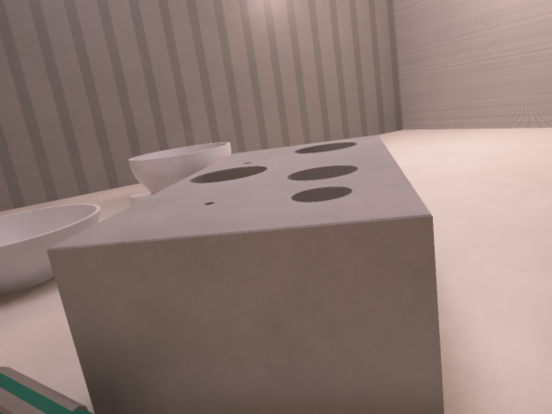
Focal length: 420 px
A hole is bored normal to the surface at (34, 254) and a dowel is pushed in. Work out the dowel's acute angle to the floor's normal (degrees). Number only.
61
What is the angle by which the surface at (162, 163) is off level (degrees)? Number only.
87
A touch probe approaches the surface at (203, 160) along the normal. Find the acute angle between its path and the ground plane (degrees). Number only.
7
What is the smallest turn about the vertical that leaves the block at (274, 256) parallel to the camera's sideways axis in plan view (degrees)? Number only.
80
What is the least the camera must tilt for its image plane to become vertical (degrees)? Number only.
14
